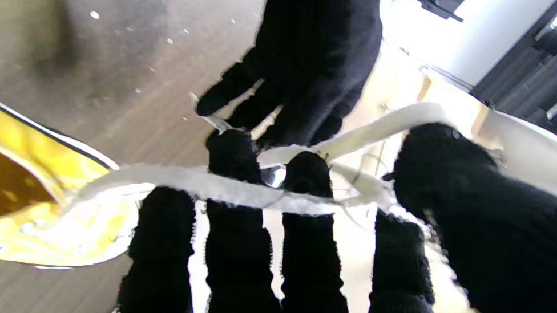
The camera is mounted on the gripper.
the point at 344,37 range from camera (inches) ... 7
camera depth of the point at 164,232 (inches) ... 4
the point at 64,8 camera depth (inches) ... 8
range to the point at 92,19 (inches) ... 8
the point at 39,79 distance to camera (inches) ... 8
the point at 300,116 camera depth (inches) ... 7
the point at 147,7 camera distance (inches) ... 10
